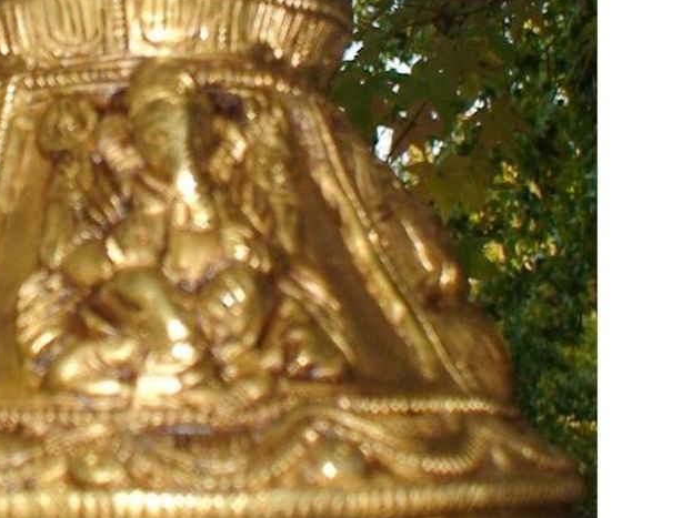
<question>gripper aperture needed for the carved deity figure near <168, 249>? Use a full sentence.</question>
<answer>Width-wise, the carved deity figure near <168, 249> comes in at 2.2 inches.</answer>
